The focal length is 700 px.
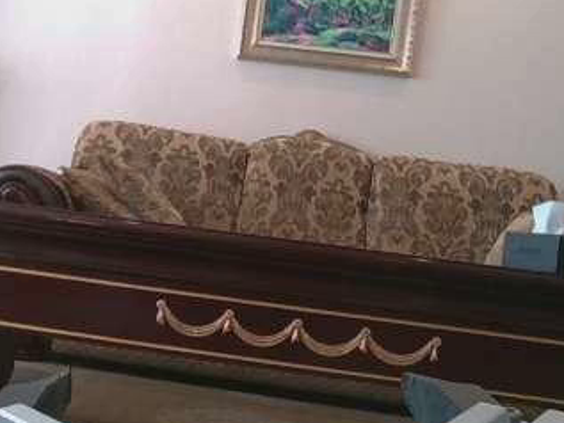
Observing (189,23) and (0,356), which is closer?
(0,356)

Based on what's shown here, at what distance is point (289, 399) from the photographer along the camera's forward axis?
224.7 cm

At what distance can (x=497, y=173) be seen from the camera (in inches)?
115.08

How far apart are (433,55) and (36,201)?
1914mm

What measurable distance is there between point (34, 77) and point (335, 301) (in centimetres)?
255.7

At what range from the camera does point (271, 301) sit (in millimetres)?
1092

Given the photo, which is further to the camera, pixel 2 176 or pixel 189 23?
pixel 189 23

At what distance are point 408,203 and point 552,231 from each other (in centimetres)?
138.5

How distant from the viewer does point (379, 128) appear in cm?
321.3

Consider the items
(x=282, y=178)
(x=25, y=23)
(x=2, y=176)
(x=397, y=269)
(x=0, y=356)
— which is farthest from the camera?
(x=25, y=23)

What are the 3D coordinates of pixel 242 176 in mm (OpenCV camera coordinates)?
(-170, -145, 2920)

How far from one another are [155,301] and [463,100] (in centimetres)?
244.5

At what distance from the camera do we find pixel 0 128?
3.170 m

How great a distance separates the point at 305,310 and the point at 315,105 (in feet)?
7.267

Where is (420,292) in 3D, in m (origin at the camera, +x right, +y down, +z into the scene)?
(0.210, 0.125, 1.094)

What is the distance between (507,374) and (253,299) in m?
0.406

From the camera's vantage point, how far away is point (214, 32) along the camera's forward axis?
321.6 centimetres

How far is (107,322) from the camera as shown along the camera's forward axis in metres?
1.087

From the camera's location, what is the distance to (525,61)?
3240 mm

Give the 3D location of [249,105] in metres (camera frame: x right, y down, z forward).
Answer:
(-0.154, -0.485, 3.205)

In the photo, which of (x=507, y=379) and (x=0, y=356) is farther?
(x=0, y=356)

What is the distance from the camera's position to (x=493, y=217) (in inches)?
112.36

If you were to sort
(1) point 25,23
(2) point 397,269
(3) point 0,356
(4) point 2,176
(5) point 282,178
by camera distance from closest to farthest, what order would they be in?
(2) point 397,269
(3) point 0,356
(4) point 2,176
(5) point 282,178
(1) point 25,23
